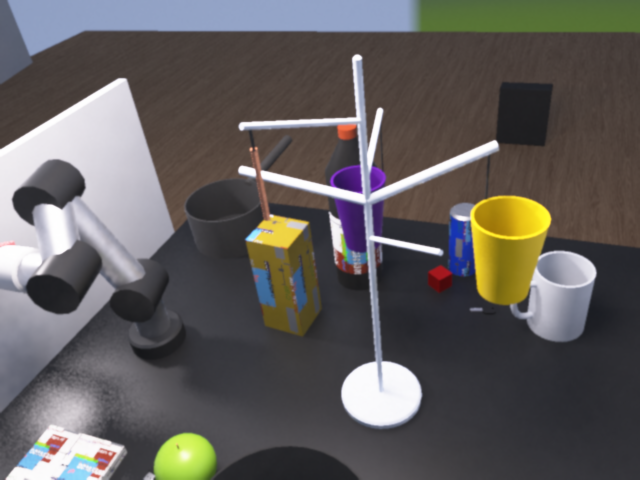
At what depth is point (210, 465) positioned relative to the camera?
29.49 inches

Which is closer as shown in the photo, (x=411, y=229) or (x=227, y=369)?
(x=227, y=369)

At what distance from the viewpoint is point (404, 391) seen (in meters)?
0.854

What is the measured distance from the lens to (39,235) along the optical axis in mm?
802

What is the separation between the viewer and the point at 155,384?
93.7 cm

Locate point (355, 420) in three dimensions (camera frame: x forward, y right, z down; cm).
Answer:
(83.5, 5.2, 26.2)

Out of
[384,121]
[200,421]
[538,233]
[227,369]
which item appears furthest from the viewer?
[384,121]

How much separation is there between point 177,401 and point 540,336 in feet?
1.934

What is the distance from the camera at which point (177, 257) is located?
121.8cm

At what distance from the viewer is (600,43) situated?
4.264 metres

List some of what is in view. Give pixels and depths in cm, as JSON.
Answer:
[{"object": "can", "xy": [461, 241], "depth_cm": 101.7}]

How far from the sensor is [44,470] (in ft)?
2.653

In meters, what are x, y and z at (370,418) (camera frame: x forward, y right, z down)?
(0.822, 0.072, 0.255)

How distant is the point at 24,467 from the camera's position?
0.816 meters

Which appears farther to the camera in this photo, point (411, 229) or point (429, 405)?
point (411, 229)

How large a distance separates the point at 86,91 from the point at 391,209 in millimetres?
3103

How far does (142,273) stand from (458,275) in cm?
56.0

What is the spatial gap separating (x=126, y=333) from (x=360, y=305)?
0.428 meters
